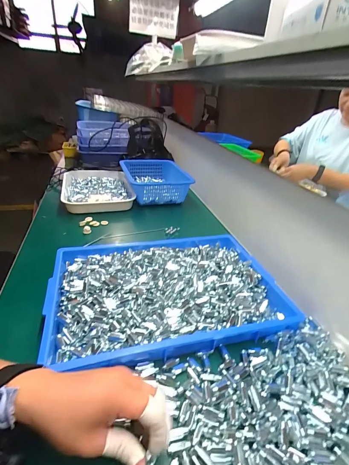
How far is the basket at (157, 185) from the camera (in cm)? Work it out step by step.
Edge pixels: (126, 180), (194, 180)
True size: about 26.5 cm
Size in pixels = 194 - 126 = 68 px
Focal length: about 250 px
Distance = focal length * true size / size in pixels = 250 * 26.5 / 68 = 97.4 cm
